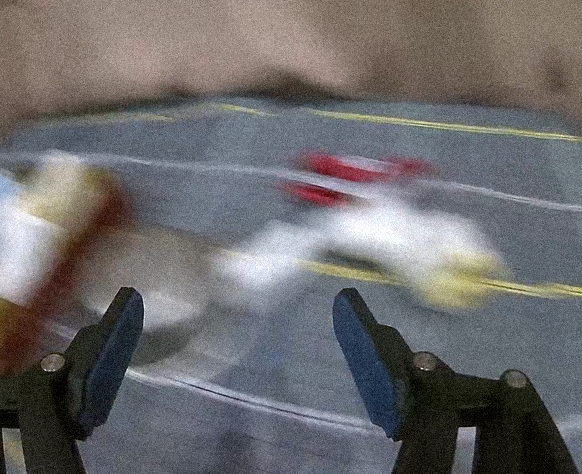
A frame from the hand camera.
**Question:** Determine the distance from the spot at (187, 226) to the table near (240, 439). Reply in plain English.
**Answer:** distance from the spot at (187, 226) to the table near (240, 439) is roughly 19.1 cm

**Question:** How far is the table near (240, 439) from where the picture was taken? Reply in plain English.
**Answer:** The picture puts the table near (240, 439) at a depth of 17.2 cm.

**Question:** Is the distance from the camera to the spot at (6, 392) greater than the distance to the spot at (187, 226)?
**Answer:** no

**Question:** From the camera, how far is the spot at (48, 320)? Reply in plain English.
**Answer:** From where the picture was taken, the spot at (48, 320) is about 21.9 cm away.

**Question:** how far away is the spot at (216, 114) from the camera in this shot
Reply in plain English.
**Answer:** Looking through the camera, the spot at (216, 114) is about 42.1 cm away.

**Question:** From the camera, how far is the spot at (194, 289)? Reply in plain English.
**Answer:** Relative to the camera, the spot at (194, 289) sits at a depth of 20.9 cm.

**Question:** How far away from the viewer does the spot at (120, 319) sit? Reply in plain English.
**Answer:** The distance between the lens and the spot at (120, 319) is 8.7 cm.

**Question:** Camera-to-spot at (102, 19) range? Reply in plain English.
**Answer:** The z-distance from the camera to the spot at (102, 19) is 36.2 cm.

